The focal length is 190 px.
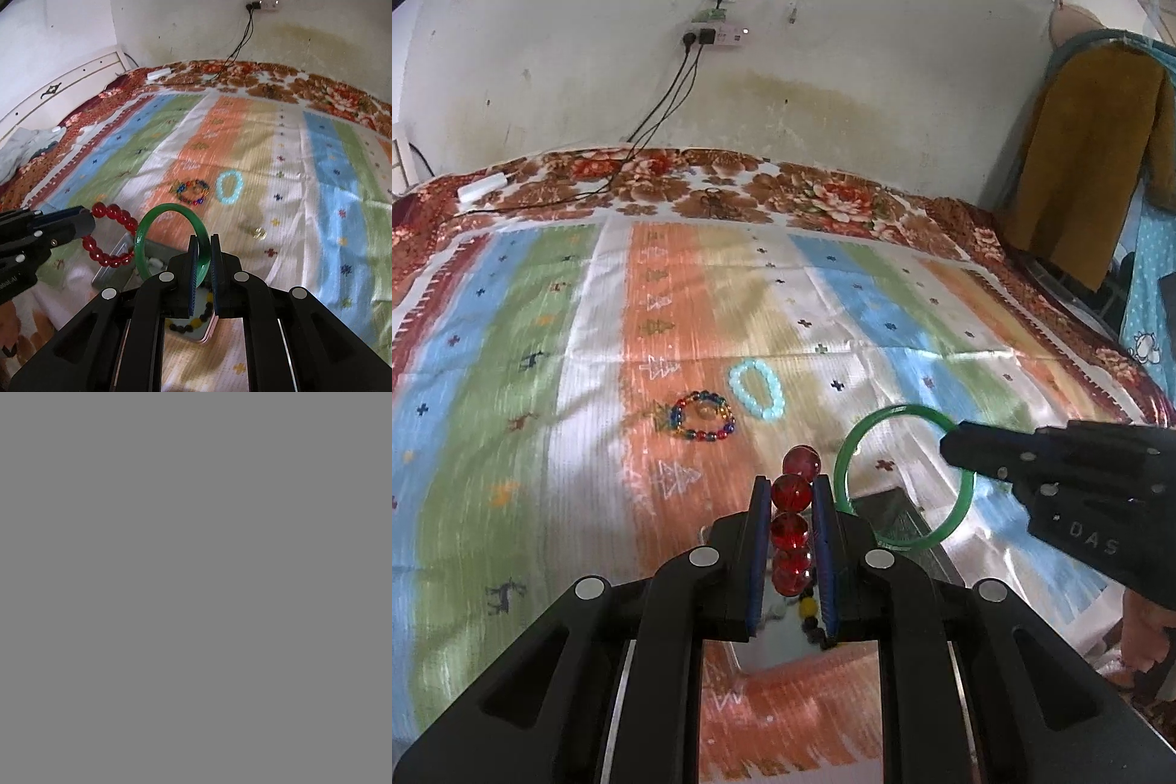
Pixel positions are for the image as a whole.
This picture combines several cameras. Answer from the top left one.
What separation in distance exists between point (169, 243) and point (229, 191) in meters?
0.145

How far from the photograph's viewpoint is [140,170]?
1.331 feet

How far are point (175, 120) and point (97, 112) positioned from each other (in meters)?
0.442

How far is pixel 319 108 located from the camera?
569 millimetres

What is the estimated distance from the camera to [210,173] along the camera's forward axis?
37.8 centimetres

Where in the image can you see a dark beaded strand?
(189, 327)

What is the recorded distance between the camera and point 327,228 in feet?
0.858

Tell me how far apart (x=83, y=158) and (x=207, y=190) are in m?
0.401

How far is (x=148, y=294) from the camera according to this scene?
65mm

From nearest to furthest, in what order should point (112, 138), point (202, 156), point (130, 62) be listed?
point (202, 156) < point (112, 138) < point (130, 62)

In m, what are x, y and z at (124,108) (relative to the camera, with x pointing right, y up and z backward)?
(-0.313, 0.371, -0.688)

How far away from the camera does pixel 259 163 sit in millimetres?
380

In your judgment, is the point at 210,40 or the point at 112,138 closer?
the point at 112,138

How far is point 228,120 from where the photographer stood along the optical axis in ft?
1.705

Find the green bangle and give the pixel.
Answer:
[148,241]

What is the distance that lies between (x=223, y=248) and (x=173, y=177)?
0.611 feet

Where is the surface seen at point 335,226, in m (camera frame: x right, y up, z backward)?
(0.250, -0.054, -0.263)

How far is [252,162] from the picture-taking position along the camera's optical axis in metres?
0.383

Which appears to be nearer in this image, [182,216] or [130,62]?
[182,216]
